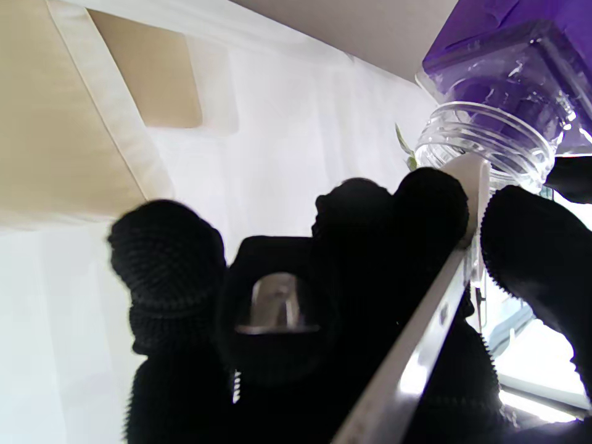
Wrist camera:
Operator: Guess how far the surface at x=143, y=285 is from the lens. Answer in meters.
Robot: 0.068 meters
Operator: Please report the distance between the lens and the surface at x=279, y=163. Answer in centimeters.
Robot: 49.2 centimeters
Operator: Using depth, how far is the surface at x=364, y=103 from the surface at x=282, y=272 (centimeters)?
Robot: 63.6 centimeters
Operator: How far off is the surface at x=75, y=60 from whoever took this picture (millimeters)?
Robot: 350 millimeters
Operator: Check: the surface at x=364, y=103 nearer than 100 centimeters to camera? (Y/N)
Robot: Y
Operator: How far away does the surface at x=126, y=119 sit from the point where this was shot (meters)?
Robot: 0.372 meters
